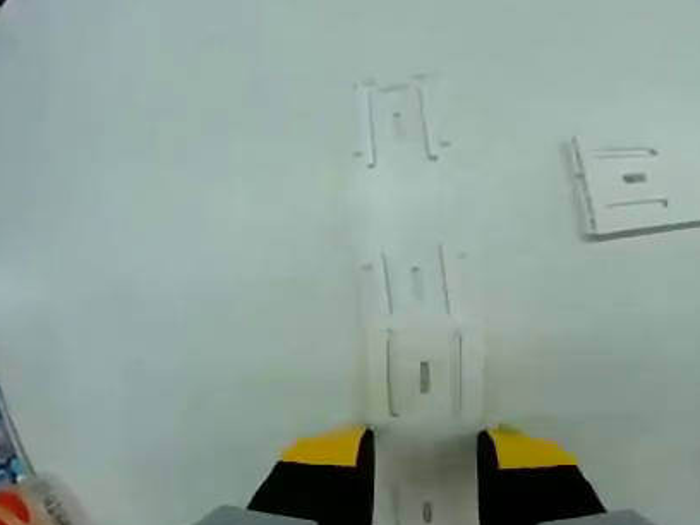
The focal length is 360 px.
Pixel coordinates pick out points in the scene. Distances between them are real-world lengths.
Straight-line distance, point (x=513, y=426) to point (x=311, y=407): 90 millimeters.
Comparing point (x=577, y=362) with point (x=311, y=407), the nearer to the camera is point (x=577, y=362).
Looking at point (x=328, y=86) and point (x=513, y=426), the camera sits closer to point (x=513, y=426).
